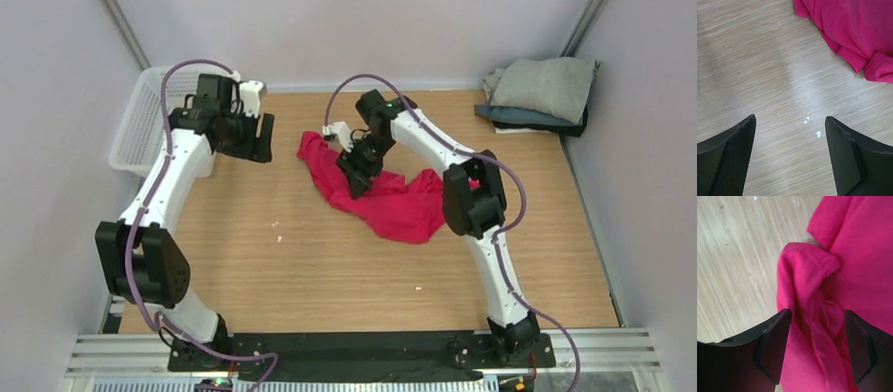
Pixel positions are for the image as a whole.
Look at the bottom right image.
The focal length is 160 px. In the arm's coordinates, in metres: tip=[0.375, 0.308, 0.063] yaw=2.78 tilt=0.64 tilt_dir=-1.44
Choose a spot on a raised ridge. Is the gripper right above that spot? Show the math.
Raised ridge: at (806, 265)
Going straight down, the gripper lands at: (819, 309)
Error right in the image ~ -0.010 m
Error up in the image ~ 0.043 m
Image right, in the arm's axes = (cos(yaw), sin(yaw)) = (cos(2.78), sin(2.78)) = (-0.935, 0.354)
Image up, in the arm's axes = (-sin(yaw), cos(yaw)) = (-0.354, -0.935)
Move = error right * image right + error up * image up = -0.010 * (-0.935, 0.354) + 0.043 * (-0.354, -0.935) = (-0.006, -0.044) m
New position = tip + move = (0.375, 0.308) + (-0.006, -0.044) = (0.369, 0.264) m
Length of the move = sqrt((-0.006)**2 + (-0.044)**2) = 0.044 m
Lined up (within 0.02 m)? 0.044 >= 0.02, so no
